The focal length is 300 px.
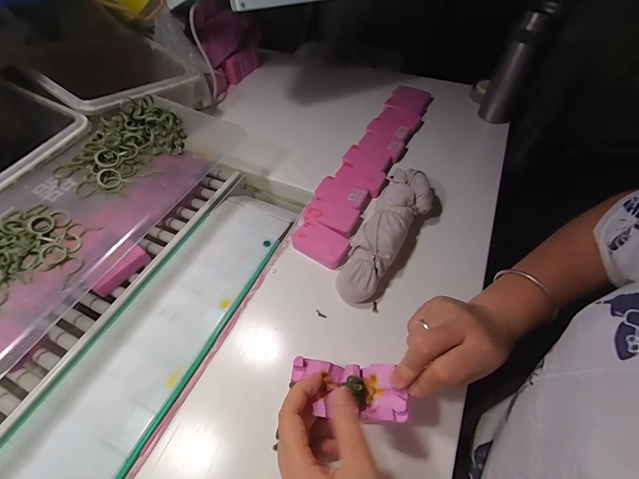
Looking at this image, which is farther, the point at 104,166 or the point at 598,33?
the point at 598,33

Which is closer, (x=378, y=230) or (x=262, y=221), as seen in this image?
(x=378, y=230)

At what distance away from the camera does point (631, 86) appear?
0.607 meters

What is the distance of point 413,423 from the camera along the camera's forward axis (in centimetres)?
28.7

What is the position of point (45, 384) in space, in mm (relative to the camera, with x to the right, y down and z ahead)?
(-286, 151, 312)

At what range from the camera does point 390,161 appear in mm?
489

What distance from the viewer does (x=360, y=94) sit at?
78.7cm

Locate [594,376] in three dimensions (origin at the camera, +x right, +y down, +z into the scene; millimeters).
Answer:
(178, 89, 193)

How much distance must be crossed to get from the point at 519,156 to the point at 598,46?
0.274m

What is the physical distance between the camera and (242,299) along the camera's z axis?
1.204 feet

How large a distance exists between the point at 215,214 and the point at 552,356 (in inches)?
16.28

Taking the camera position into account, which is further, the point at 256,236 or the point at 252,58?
the point at 252,58

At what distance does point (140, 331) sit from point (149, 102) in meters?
0.302

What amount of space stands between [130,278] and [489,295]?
427 mm

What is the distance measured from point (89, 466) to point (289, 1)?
22.38 inches

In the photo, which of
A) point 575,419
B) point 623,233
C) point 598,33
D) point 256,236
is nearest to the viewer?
point 575,419

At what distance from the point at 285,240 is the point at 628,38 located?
2.883 ft

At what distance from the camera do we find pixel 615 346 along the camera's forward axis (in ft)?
0.632

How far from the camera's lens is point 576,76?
2.429 ft

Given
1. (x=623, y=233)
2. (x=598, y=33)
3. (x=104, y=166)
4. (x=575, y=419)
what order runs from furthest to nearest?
(x=598, y=33)
(x=104, y=166)
(x=623, y=233)
(x=575, y=419)

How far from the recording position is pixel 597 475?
16.8 cm

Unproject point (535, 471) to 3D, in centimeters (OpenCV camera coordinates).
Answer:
(14.7, 15.8, 20.4)

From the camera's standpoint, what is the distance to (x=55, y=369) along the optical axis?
12.68 inches
